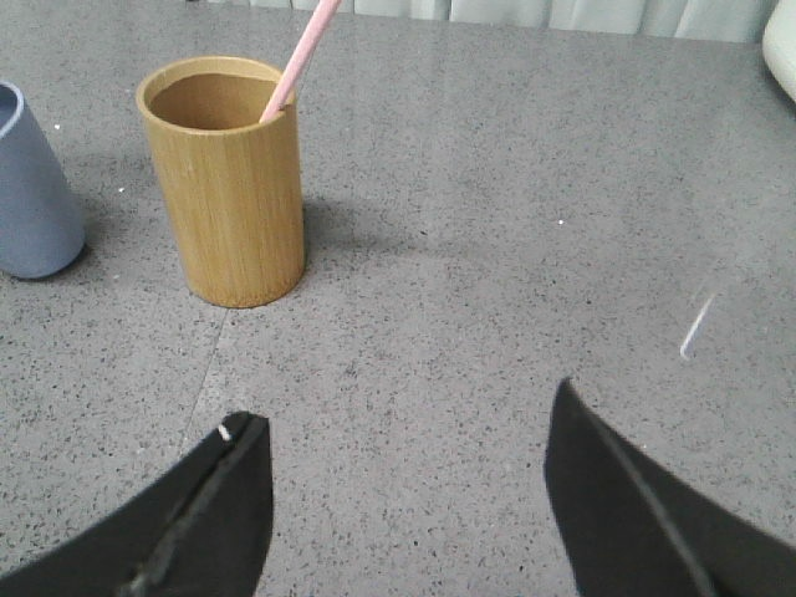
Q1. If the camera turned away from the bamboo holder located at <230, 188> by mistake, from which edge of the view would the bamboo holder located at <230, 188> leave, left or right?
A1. left

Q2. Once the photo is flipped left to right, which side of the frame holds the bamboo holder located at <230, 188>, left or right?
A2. right

